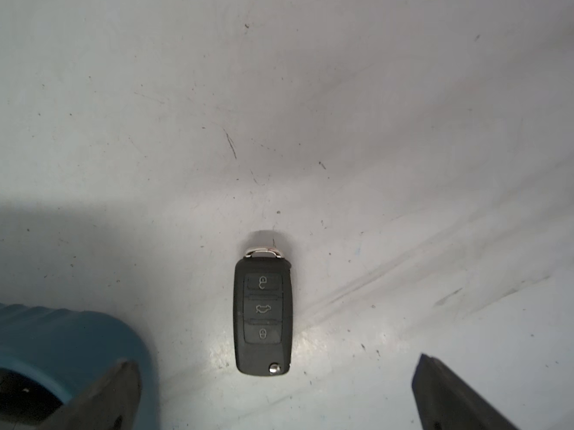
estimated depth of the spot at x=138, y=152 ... 16.6 cm
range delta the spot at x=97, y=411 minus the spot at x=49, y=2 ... -8.5 cm
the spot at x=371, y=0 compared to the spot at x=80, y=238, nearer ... The spot at x=371, y=0
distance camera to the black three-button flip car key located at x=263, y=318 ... 15.7 cm
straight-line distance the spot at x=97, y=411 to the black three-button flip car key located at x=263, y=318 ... 9.2 cm
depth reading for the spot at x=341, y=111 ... 15.7 cm
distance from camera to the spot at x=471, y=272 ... 16.5 cm
